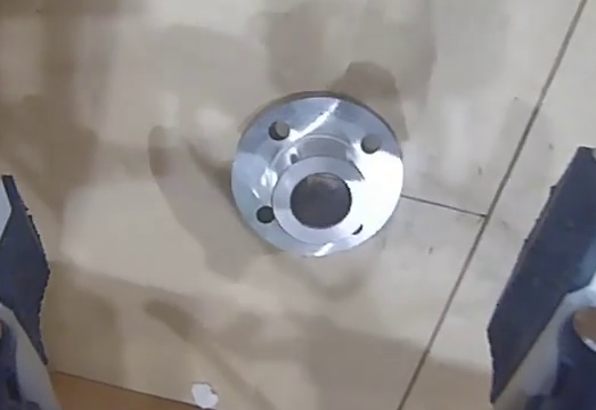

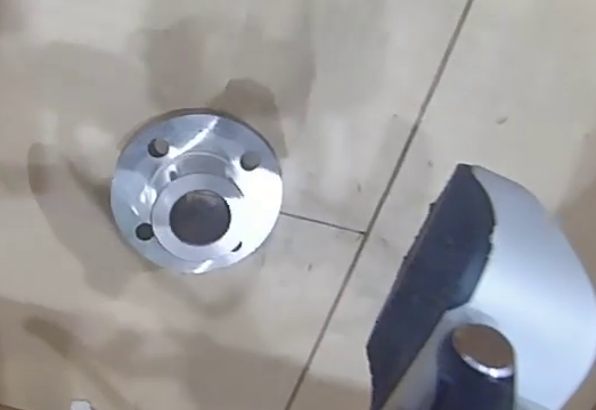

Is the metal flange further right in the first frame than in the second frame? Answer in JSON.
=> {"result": "yes"}
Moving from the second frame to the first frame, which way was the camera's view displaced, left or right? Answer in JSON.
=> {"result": "left"}
